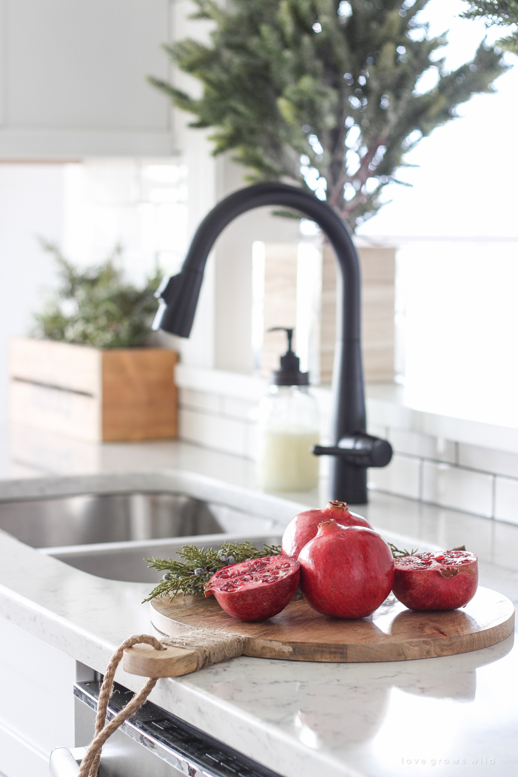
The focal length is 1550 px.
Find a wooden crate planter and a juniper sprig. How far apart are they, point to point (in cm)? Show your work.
Wooden crate planter: at (93, 391), depth ≈ 255.0 cm
Juniper sprig: at (201, 566), depth ≈ 146.5 cm
Difference across the image ≈ 27.3 cm
Depth difference = 255.0 - 146.5 = 108.5 cm
Distance = sqrt(difference across the image^2 + depth difference^2) = sqrt(27.3^2 + 108.5^2) = 111.9 cm
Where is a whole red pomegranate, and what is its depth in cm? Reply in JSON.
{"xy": [345, 570], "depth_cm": 137.2}
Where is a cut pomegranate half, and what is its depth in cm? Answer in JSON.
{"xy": [255, 587], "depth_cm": 137.1}
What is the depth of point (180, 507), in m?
2.265
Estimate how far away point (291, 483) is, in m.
2.090
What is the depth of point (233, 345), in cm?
259.1
